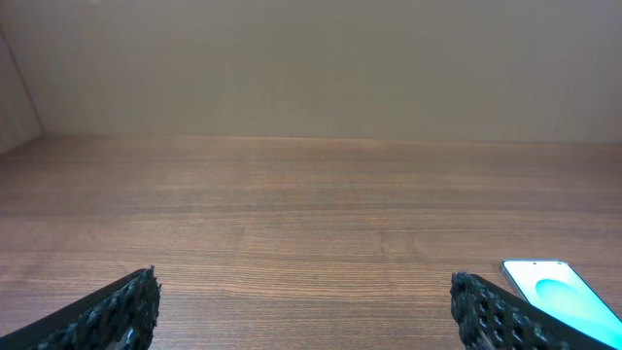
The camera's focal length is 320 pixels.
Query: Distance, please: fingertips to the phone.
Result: 12.8in.
